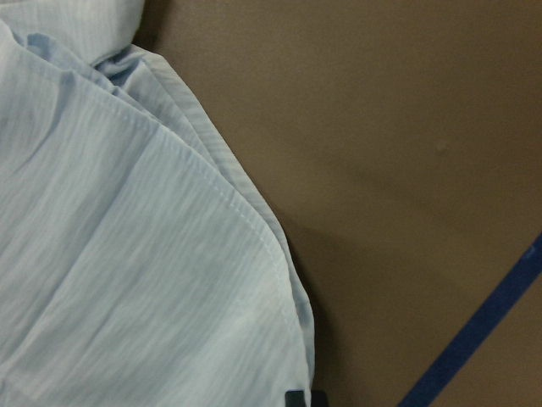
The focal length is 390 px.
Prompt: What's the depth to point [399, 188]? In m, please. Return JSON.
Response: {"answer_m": 0.178}

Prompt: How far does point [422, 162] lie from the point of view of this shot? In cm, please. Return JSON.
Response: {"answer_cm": 17.7}

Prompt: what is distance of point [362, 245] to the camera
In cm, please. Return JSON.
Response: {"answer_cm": 18.0}

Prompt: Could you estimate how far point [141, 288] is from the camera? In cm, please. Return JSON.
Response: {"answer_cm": 19.7}

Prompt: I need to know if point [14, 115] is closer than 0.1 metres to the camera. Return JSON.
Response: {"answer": false}

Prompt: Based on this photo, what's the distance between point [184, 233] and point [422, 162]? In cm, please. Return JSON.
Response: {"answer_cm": 11.8}

